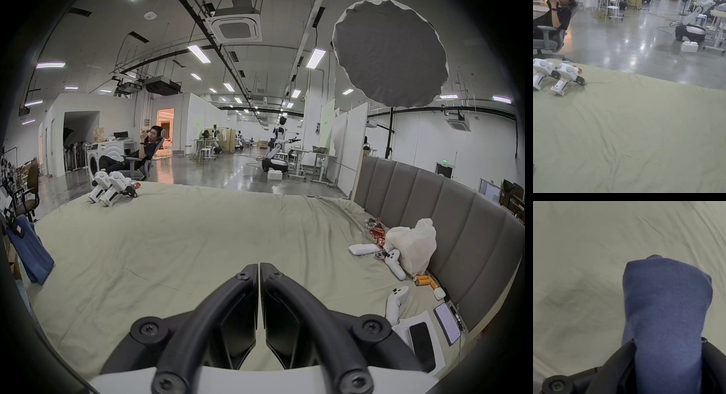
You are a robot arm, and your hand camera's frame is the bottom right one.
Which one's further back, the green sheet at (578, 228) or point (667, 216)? Point (667, 216).
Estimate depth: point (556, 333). 0.205 m.
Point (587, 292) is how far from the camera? 0.235 m.
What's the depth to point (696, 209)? 0.400 m.
